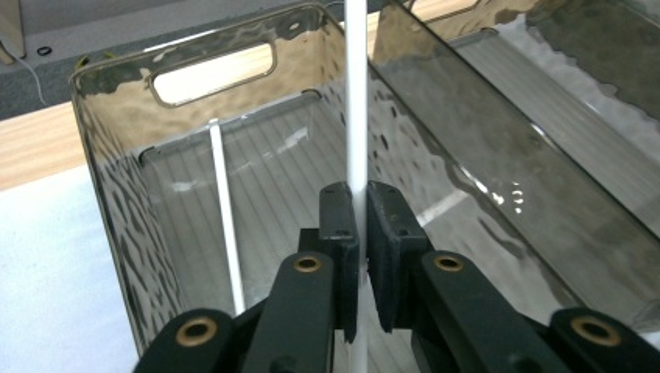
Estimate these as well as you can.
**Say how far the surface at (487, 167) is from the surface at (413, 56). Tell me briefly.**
Just about 9.3 centimetres.

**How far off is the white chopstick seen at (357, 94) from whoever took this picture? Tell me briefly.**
The white chopstick seen at (357, 94) sits about 8.8 centimetres away.

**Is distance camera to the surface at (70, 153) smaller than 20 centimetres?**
no

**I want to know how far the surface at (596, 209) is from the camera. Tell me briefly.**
16.2 centimetres.

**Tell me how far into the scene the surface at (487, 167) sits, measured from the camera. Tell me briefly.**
I'd say 21.7 centimetres.

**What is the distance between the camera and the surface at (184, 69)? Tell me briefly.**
Maybe 21.1 centimetres.

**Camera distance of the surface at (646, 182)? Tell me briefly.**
Somewhere near 25.2 centimetres.

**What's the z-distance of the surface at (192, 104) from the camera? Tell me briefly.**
The depth is 23.9 centimetres.

